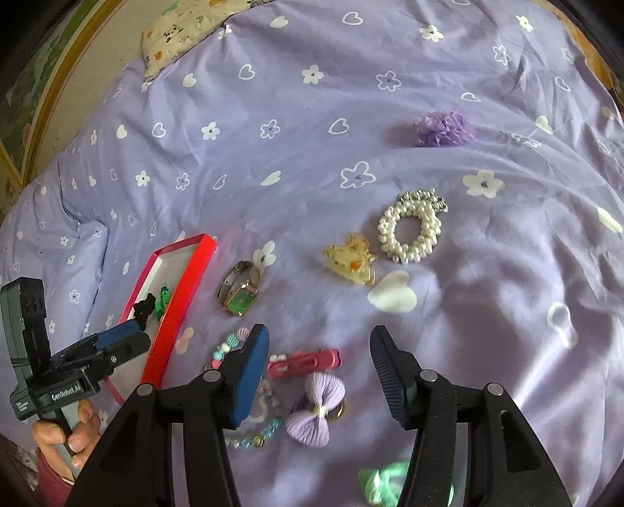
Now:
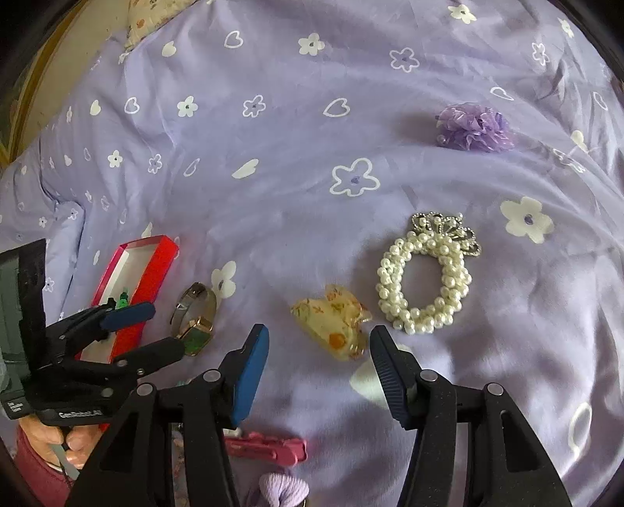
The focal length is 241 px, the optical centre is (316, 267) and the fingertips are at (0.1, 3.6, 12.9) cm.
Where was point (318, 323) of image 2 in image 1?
[342, 257]
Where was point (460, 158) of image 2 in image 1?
[433, 152]
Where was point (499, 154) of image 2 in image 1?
[463, 145]
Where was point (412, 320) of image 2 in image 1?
[403, 252]
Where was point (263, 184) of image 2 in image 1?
[287, 187]
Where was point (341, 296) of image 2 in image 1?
[356, 239]
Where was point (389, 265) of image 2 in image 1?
[385, 223]
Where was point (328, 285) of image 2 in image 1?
[346, 235]
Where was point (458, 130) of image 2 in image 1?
[429, 132]
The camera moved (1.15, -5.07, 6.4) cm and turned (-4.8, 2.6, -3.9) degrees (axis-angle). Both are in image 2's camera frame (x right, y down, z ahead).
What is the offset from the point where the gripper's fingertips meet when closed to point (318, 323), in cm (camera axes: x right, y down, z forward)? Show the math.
In image 1: (342, 257)
Lens distortion: small
With the camera's turn undone = (342, 257) rotated by (4.8, -2.6, 3.9) degrees = (332, 238)
Disparity in y = 238 - 323 = -85 px
Pixels from centre = 238 - 267 = -29 px
Depth = (focal length * move down - pixels from centre * move ahead) / disparity = (241 * (-5.07) - (-29) * 6.4) / (-85) = (-1221.87 - (-185.6)) / (-85) = -1036.27 / (-85) = 12.2 cm
Right of the camera = (x - centre x) * depth / focal length = (318 - 316) * 12.2 / 241 = 0.1 cm
Down from the camera = (y - centre y) * depth / focal length = (323 - 267) * 12.2 / 241 = 2.8 cm
Offset = (right, down, depth) - fingertips = (0.1, 2.8, 12.2) - (0.1, 3.6, 12.9) = (0.0, -0.8, -0.7) cm
Between the fingers? yes
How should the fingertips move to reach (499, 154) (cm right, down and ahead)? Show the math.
In image 1: (463, 145)
Lens distortion: too large to triangulate
Estimated depth ~ 15.1 cm
Right of the camera ~ 16.3 cm
Down from the camera ~ -10.2 cm
Offset = (right, down, depth) - fingertips = (16.3, -10.2, 15.1) - (0.1, 3.6, 12.9) = (16.2, -13.8, 2.2) cm
Between the fingers? no
